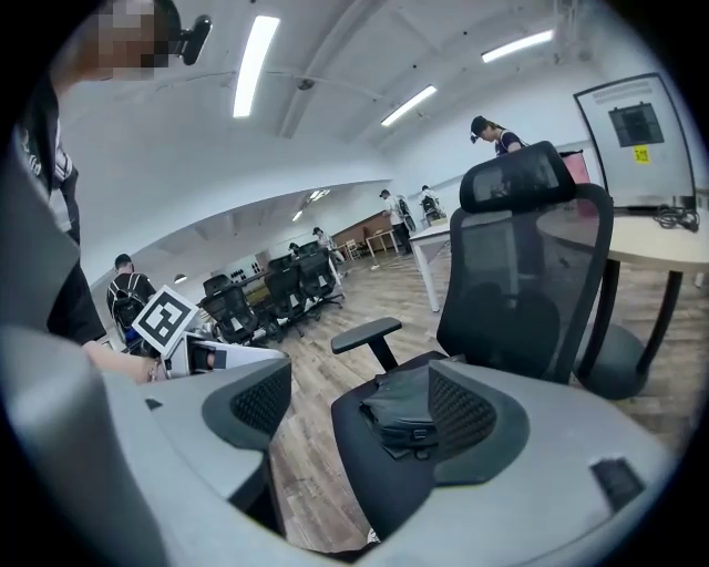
| foreground pick, the bag near x=402, y=409 vs the spot at pixel x=368, y=279 | bag near x=402, y=409 |
| camera range to the spot at pixel x=402, y=415 (m) | 0.30 |
| d(the spot at pixel x=322, y=183, the bag near x=402, y=409) (m) | 3.80 |
